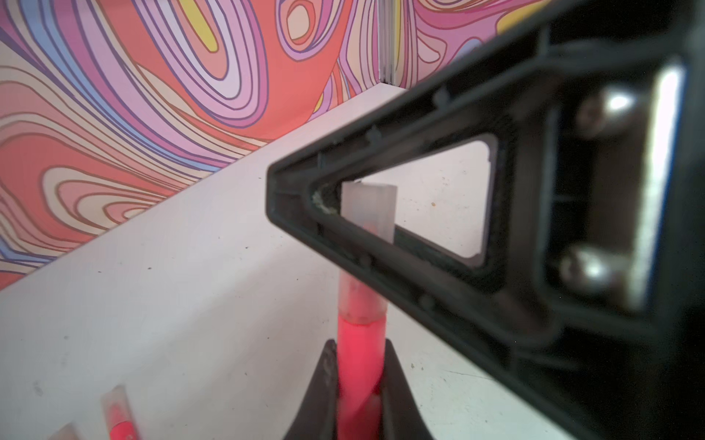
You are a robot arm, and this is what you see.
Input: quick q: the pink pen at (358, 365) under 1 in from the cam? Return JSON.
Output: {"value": false}
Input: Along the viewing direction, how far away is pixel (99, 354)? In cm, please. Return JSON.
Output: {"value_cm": 27.8}
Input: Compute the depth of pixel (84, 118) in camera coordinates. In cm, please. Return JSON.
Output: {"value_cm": 37.2}
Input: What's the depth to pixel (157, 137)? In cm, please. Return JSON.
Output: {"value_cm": 44.4}
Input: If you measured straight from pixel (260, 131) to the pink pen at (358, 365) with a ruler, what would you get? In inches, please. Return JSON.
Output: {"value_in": 23.3}
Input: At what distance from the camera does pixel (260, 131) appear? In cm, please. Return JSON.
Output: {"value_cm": 57.1}
